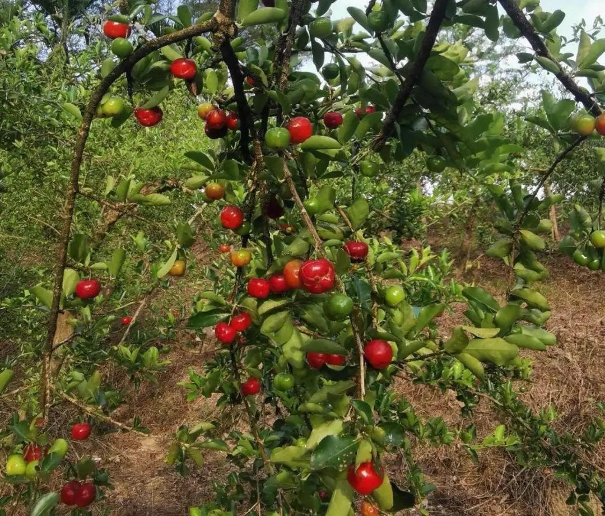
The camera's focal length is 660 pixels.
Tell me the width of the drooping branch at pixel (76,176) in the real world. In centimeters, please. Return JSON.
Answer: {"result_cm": 0.7}
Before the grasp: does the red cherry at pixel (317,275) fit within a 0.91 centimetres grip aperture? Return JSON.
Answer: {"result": false}
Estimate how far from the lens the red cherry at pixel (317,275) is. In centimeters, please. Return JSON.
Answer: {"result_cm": 41.4}
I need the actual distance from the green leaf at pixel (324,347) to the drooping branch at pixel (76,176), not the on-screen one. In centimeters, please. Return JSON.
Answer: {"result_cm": 22.6}
